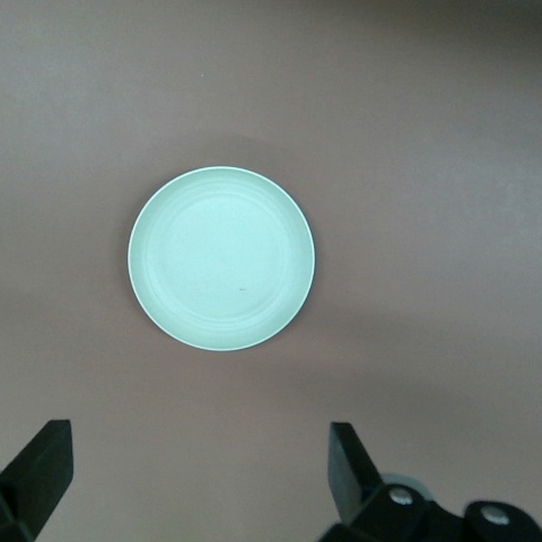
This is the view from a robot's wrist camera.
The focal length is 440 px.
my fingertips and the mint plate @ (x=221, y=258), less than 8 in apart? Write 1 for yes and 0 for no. 0
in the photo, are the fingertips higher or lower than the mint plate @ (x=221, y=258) lower
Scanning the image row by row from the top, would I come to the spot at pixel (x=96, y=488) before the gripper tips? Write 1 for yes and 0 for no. 0
